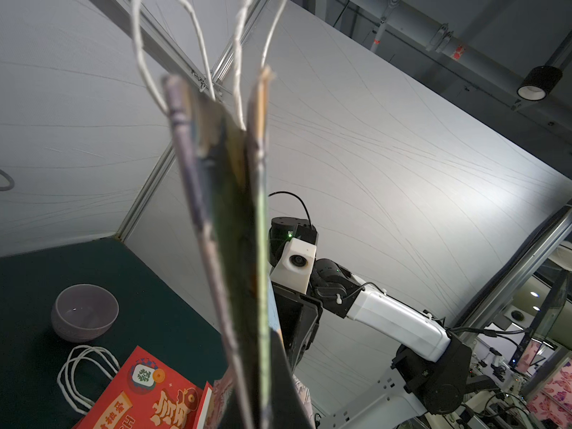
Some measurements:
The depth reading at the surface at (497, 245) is 29.0 inches.
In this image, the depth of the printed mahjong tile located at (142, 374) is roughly 18.2 inches.
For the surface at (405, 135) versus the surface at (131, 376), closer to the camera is the surface at (131, 376).
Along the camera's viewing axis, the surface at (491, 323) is 29.0 inches out.
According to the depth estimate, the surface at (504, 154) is 28.4 inches from the camera.
